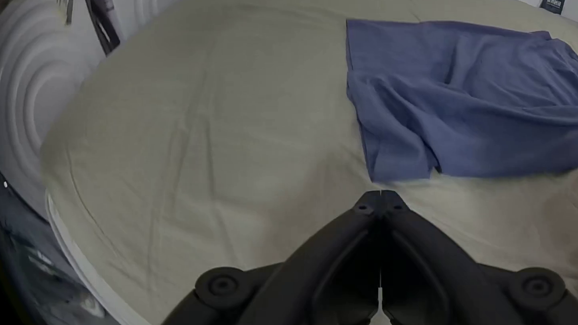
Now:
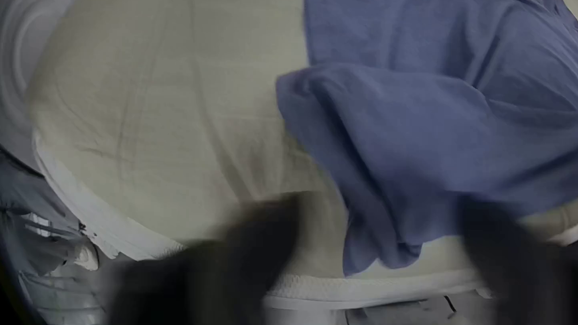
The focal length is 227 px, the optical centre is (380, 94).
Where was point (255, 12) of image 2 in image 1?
[239, 139]
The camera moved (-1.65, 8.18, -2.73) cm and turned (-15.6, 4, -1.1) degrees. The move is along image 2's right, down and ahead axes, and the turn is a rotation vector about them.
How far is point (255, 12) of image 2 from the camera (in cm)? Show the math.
Match in image 1: (239, 139)
Lens distortion: too large to triangulate
Estimated depth ≈ 21.9 cm
